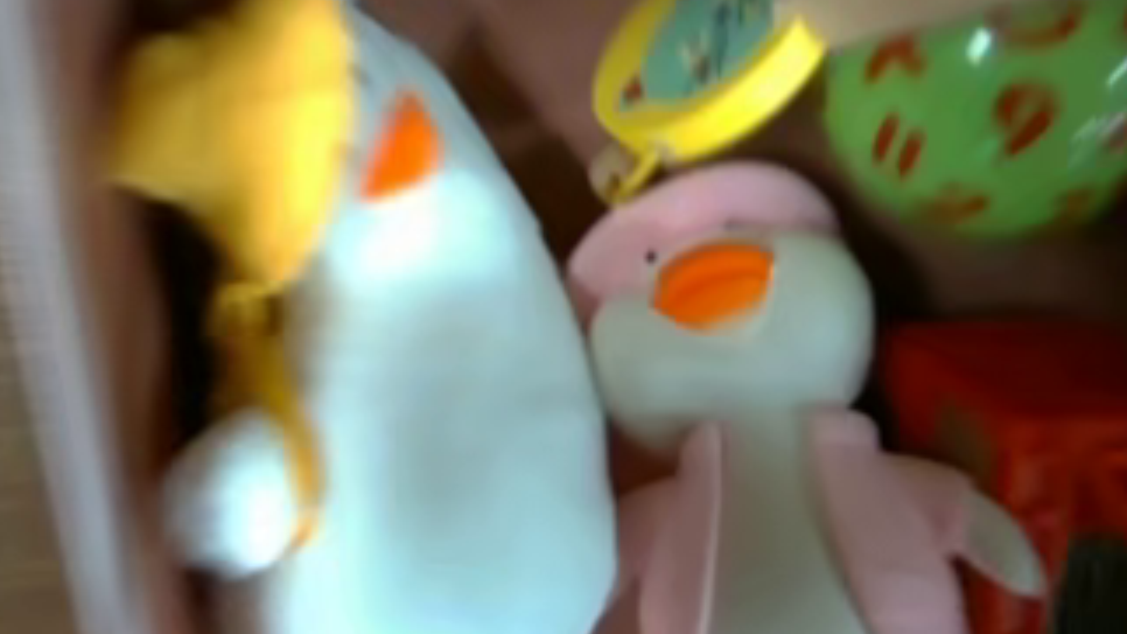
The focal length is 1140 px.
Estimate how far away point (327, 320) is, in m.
0.183
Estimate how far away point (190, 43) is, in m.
0.179
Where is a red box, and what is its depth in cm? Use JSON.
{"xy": [1034, 397], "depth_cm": 19.2}
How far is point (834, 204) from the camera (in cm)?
24.2
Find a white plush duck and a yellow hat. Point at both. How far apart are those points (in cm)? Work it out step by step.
White plush duck: pixel (386, 499), depth ≈ 17.2 cm
Yellow hat: pixel (232, 145), depth ≈ 17.3 cm
Offset across the image ≈ 5.8 cm
Depth offset = 17.3 - 17.2 = 0.1 cm
Distance = √(offset across the image² + depth offset²) = √(5.8² + 0.1²) = 5.8 cm
